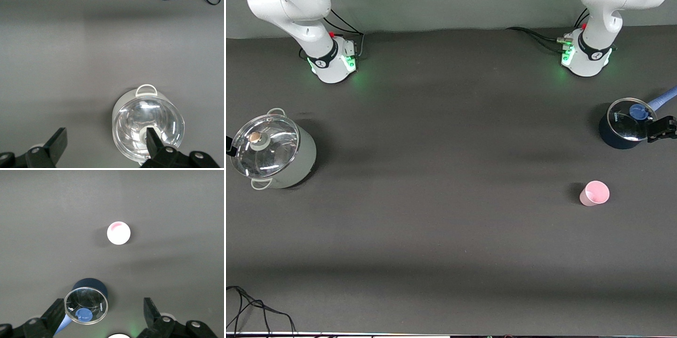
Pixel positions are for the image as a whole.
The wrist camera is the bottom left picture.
(1) What is the fingertip distance to the pink cup at x=118, y=233?
Solution: Close to 0.322 m.
(2) How far forward, along the gripper's axis, is the dark saucepan at x=87, y=304 from the tips of the jaws?
Solution: Around 0.350 m to go.
(3) Which way must you shift to be aligned with the dark saucepan at x=87, y=304: left or right?
Solution: Easy: left.
